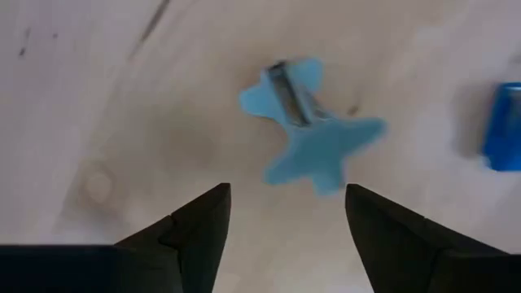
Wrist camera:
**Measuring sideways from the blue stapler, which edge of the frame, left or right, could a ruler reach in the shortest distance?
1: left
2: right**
2

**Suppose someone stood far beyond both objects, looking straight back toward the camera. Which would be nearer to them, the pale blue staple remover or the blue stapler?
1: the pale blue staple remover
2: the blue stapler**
2

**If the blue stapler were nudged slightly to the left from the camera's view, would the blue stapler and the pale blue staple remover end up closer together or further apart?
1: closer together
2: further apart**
1

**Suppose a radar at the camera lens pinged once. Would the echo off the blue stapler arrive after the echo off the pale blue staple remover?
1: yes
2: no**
1

